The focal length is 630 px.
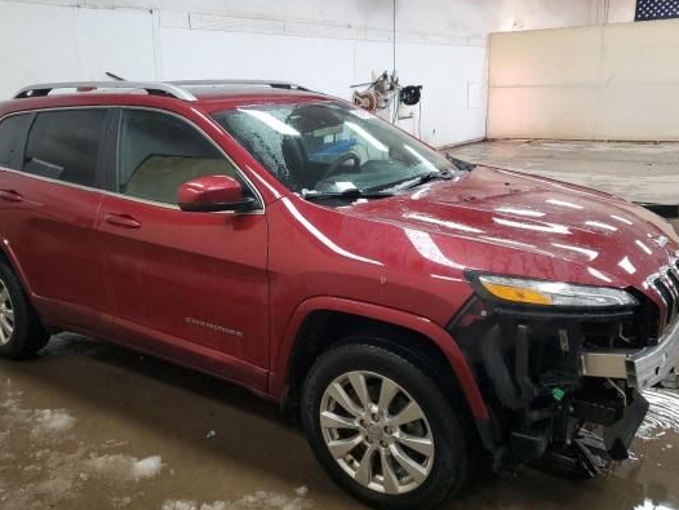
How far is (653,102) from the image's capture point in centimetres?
1355

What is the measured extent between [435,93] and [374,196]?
11379 mm

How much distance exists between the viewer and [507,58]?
15.1m

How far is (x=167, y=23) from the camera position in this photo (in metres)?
7.59

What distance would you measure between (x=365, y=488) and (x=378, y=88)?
9.34m

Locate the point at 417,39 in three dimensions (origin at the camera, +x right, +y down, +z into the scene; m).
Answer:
(1.55, -4.28, 12.56)

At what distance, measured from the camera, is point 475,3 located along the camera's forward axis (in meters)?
14.5

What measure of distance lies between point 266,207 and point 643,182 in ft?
25.2

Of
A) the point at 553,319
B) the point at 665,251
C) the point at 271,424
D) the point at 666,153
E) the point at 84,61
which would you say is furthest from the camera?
the point at 666,153

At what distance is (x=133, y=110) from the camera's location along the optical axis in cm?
297

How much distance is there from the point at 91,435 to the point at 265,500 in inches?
40.0

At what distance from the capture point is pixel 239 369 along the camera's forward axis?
2.65 metres

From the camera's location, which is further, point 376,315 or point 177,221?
point 177,221

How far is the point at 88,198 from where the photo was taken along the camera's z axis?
3012 mm

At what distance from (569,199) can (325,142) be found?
1.12 m

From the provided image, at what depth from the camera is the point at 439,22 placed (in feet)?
43.4

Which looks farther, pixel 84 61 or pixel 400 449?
pixel 84 61

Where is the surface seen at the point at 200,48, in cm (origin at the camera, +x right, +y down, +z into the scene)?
(-178, -264, 804)

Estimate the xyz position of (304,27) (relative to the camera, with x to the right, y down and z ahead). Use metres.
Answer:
(-0.55, -3.48, 9.65)

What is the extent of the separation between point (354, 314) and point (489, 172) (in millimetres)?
1464

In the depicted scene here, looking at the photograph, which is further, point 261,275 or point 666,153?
point 666,153

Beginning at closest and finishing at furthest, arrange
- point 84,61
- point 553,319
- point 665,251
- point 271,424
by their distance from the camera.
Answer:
point 553,319
point 665,251
point 271,424
point 84,61

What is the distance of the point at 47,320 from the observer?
11.3 feet
